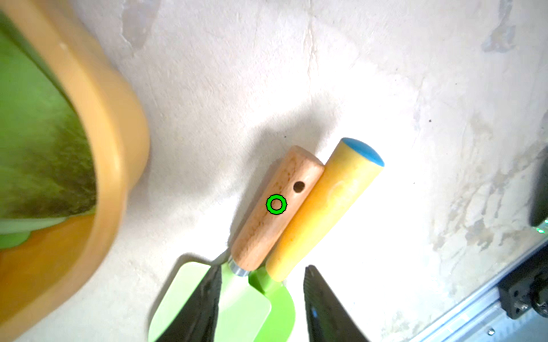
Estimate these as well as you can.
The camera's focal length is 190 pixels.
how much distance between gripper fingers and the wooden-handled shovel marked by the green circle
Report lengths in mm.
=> 33 mm
